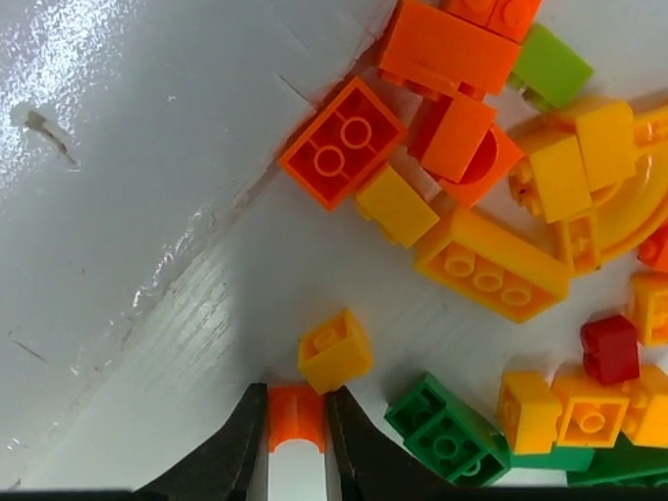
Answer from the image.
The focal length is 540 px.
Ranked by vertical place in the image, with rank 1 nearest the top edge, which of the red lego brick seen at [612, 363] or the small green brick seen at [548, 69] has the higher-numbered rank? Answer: the red lego brick
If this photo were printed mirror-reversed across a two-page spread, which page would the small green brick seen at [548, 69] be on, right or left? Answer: left
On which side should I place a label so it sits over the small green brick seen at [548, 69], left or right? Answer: right
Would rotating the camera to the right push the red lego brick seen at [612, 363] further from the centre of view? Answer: no
